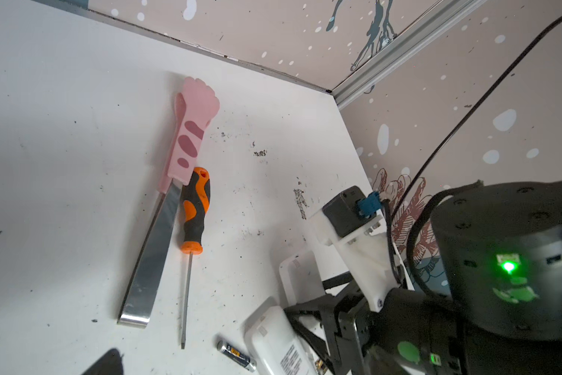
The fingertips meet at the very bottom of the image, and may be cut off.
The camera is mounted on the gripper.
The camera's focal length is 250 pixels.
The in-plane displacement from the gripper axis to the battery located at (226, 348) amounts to 1 inch to the left and 4 inches down.
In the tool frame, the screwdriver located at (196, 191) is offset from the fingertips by 2 inches to the left, 0 inches up and 6 inches forward.
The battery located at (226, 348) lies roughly 6 inches from the fingertips.
